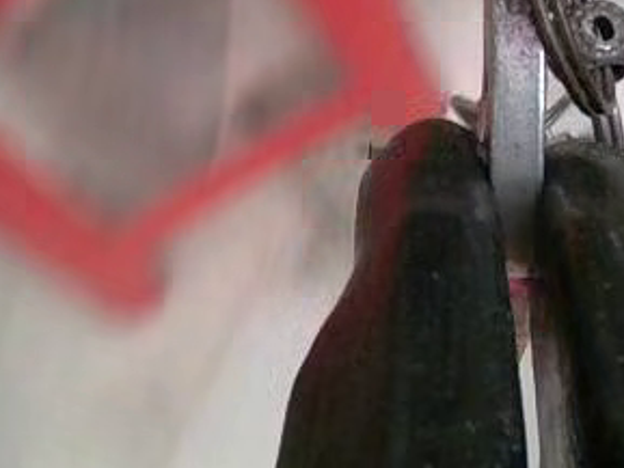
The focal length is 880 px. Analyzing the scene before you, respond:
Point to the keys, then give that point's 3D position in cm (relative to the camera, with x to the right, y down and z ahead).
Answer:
(532, 50), at (2.3, -1.9, 8.7)

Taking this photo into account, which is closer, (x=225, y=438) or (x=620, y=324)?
(x=620, y=324)

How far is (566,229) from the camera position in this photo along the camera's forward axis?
0.242ft

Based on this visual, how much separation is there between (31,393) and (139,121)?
25.6 cm

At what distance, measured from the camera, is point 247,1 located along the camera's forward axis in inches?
33.11

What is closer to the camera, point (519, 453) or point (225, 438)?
point (519, 453)

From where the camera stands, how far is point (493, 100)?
87 millimetres

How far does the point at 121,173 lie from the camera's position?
0.84 m

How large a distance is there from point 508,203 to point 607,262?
19 millimetres

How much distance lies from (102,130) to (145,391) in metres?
0.25

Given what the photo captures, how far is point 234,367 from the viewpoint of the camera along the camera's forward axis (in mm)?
753

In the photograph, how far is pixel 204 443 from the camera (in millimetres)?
742

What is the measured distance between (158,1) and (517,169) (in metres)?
0.83

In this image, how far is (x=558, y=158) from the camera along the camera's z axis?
0.09 m

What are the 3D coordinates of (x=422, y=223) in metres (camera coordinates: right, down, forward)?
(0.010, -0.001, 0.075)

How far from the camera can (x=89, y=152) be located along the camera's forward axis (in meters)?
0.86

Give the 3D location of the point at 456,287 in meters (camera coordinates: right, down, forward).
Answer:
(0.011, 0.004, 0.066)
